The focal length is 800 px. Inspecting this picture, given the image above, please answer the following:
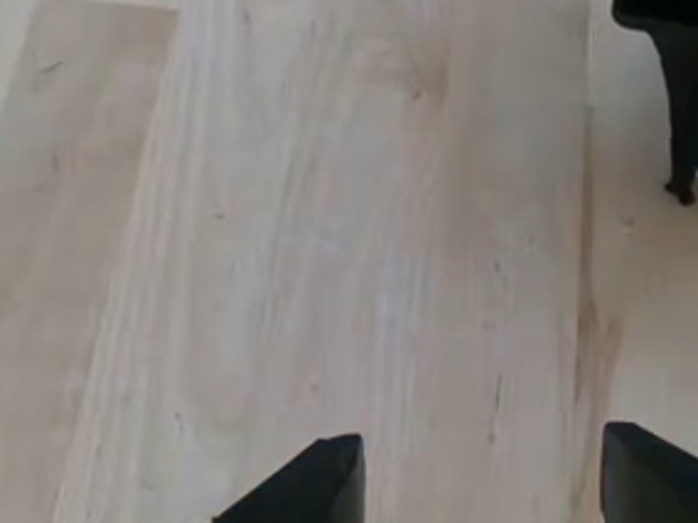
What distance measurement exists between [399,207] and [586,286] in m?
0.062

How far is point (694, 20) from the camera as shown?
0.195 meters

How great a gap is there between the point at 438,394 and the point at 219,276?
2.91 inches

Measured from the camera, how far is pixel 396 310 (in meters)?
0.236

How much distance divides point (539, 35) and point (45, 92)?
0.164 metres

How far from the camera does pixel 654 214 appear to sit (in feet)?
0.808

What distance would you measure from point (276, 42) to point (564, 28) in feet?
0.322

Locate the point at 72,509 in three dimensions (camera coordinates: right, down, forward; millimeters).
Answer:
(-74, 67, 216)

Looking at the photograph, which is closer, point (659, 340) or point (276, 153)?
point (659, 340)

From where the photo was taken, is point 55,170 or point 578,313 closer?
point 578,313

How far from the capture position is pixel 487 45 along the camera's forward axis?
0.891 feet

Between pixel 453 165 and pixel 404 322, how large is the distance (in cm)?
5.5

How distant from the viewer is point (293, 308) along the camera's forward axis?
23.7cm

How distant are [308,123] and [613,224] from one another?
0.102m

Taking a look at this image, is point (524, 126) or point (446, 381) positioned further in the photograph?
point (524, 126)

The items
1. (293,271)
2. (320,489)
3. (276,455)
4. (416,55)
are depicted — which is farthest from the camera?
(416,55)

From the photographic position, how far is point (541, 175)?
252mm

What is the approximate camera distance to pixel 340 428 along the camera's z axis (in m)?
0.223

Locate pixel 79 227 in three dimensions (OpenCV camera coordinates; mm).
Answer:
(-81, -10, 249)

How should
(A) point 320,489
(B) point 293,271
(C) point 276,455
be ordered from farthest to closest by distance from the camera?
(B) point 293,271 > (C) point 276,455 > (A) point 320,489

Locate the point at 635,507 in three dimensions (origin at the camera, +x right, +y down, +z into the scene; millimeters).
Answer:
(33, 29, 89)

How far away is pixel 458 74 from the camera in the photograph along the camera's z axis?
26.8cm

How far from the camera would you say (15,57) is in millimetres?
273
